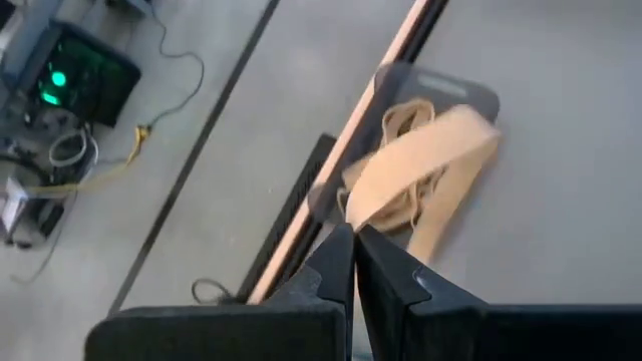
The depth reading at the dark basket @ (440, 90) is 0.35 m.
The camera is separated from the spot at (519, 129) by 0.36 m.
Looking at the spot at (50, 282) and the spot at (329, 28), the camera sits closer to the spot at (329, 28).
